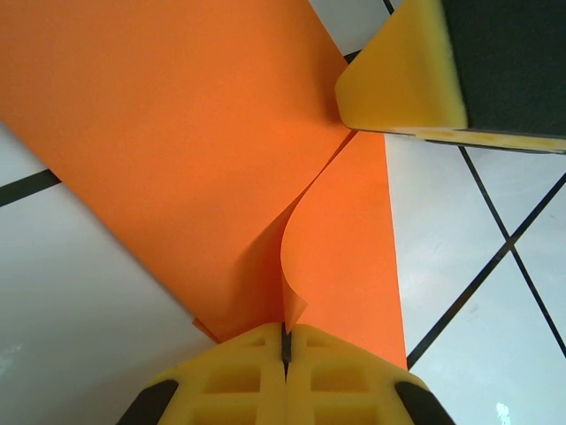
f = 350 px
The sheet at (x=195, y=133) appears at a camera distance of ninety-six millimetres.
The surface at (x=536, y=352) is at a depth of one hundred fifty millimetres.
The extra depth of the surface at (x=440, y=245) over the surface at (x=47, y=96) is fifty-three millimetres.
Relative to the camera, the surface at (x=366, y=145) sits at a depth of one hundred twenty-four millimetres.
From the viewpoint of this photo, the surface at (x=279, y=217) is one hundred four millimetres away.
